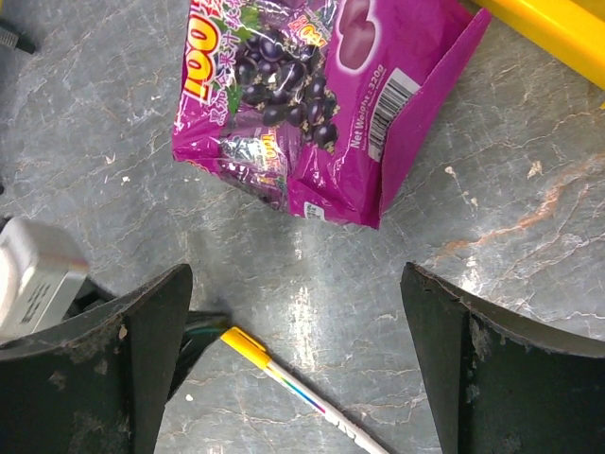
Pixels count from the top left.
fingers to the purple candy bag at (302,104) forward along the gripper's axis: 10.0 centimetres
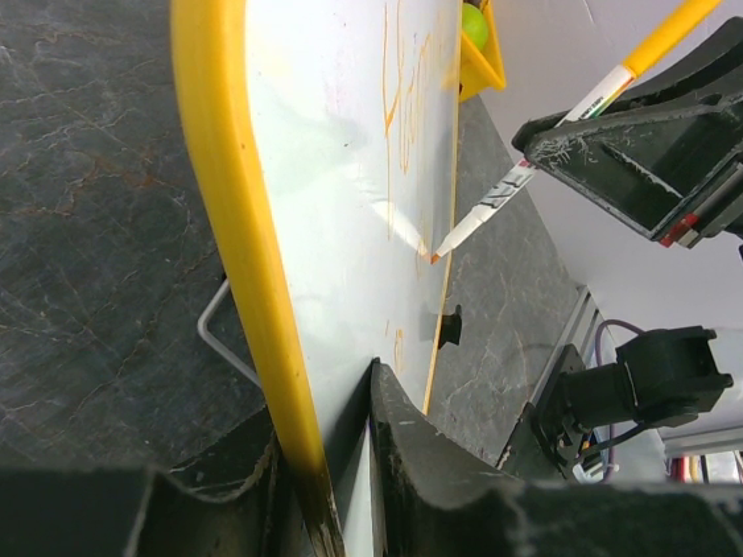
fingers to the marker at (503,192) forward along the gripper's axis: 13.0 centimetres
